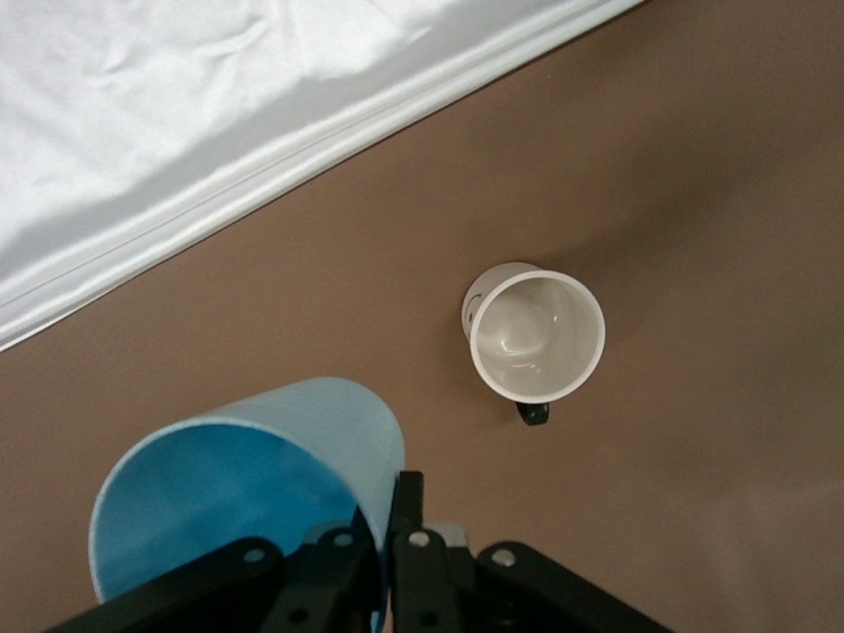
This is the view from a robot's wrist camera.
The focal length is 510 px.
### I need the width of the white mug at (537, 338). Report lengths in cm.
9.6 centimetres.

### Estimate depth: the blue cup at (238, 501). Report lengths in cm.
17.3 centimetres.

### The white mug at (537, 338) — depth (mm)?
435 millimetres.

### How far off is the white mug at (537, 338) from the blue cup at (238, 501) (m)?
0.310 metres.

